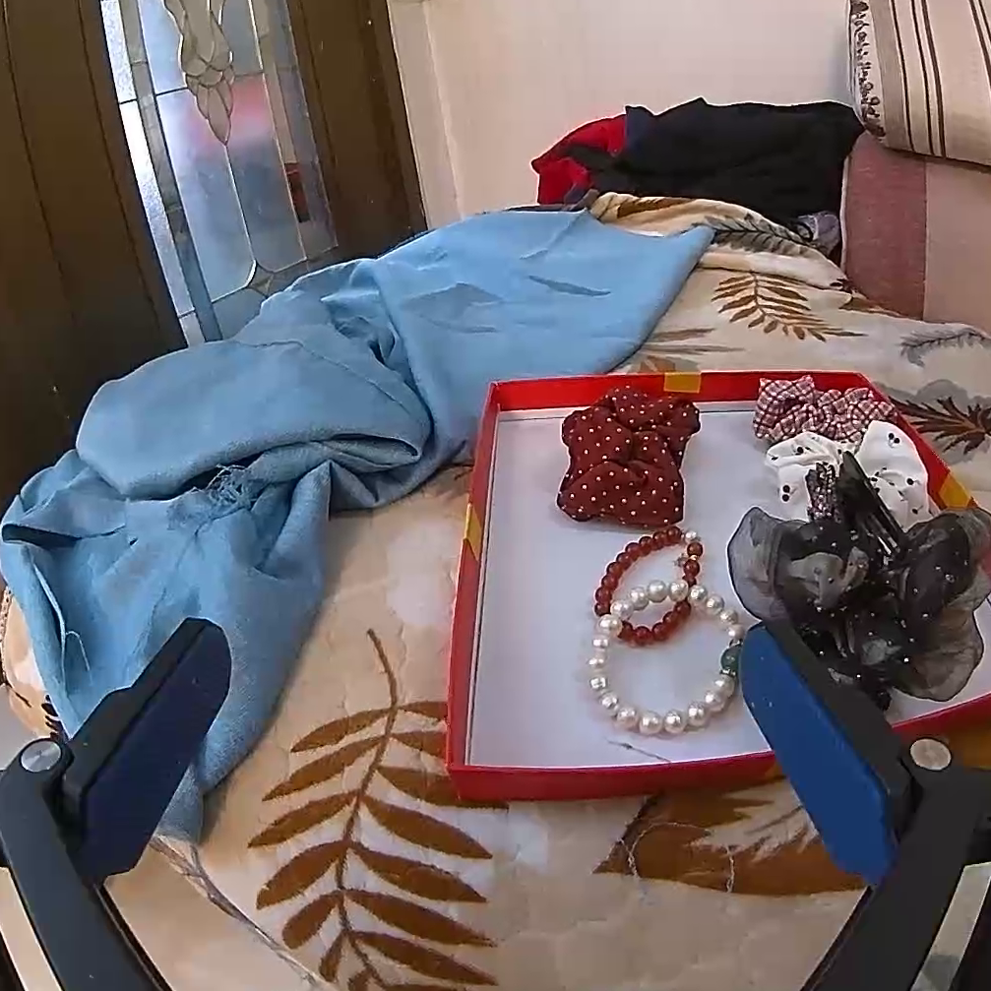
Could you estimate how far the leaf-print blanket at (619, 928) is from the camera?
Seen from the camera, the leaf-print blanket at (619, 928) lies at a depth of 0.147 m.

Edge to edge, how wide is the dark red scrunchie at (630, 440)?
Edge to edge, the dark red scrunchie at (630, 440) spans 0.058 m.

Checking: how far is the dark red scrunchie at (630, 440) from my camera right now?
Looking through the camera, the dark red scrunchie at (630, 440) is about 0.308 m away.

